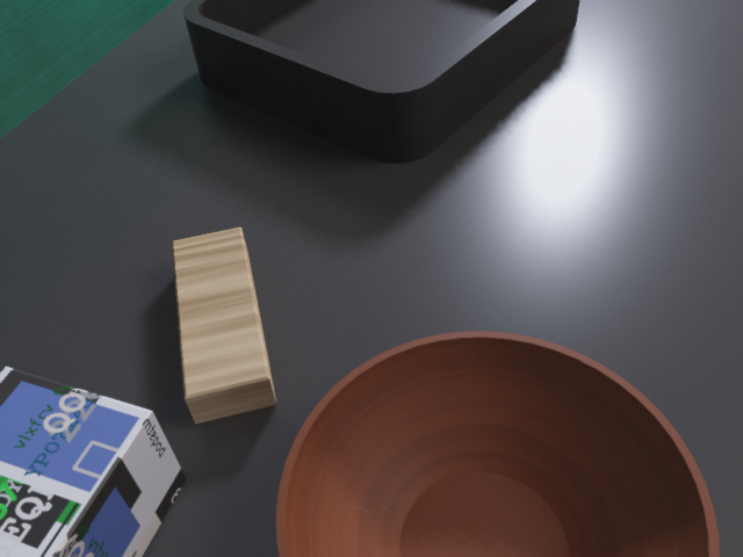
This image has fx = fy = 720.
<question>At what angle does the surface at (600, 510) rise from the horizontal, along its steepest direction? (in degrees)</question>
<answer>38</answer>
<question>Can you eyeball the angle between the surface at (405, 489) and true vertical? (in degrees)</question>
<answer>55</answer>
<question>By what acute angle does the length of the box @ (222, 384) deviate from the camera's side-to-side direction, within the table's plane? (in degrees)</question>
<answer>76</answer>
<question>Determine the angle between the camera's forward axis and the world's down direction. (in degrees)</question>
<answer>44</answer>
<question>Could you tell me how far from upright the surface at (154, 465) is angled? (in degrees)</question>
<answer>0</answer>
